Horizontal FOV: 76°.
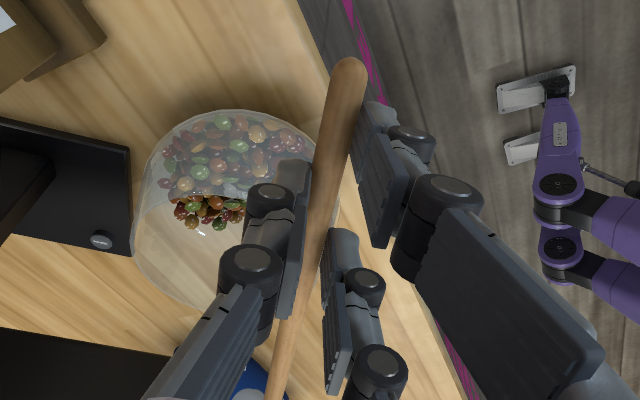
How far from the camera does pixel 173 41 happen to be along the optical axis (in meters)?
0.33

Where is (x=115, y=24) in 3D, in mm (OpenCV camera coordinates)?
(-161, -138, 321)

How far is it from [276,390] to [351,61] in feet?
0.58

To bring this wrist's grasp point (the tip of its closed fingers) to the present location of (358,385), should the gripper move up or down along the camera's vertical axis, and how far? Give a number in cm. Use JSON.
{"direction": "down", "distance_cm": 4.6}

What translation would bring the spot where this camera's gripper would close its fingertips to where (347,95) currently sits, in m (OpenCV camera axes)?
(0.008, -0.038, -0.011)

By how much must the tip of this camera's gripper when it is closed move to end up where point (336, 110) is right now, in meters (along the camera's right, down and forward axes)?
(0.004, -0.034, -0.008)

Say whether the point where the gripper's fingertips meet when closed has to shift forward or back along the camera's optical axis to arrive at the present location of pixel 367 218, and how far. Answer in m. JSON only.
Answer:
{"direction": "back", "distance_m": 0.042}

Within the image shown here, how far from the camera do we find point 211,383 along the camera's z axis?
0.224 feet

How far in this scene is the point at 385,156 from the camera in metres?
0.10

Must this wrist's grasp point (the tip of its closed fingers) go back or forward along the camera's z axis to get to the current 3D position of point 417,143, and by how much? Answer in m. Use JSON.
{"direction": "back", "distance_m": 0.035}

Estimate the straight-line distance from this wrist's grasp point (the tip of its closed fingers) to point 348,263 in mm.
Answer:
22

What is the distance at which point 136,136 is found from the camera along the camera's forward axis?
15.34 inches

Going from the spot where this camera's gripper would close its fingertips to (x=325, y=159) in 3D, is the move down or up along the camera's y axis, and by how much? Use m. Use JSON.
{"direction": "up", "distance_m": 0.019}

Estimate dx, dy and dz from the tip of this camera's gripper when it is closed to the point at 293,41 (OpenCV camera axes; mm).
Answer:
(-22, -129, 176)

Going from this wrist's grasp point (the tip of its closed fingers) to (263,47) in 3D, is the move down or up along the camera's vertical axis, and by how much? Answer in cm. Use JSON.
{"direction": "up", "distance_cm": 12.6}

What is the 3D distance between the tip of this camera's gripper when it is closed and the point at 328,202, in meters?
0.01

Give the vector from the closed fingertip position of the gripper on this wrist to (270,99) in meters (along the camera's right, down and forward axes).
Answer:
(-0.044, -0.091, 0.210)

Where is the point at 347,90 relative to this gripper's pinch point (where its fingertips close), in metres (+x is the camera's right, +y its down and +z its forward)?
(0.008, -0.040, -0.012)
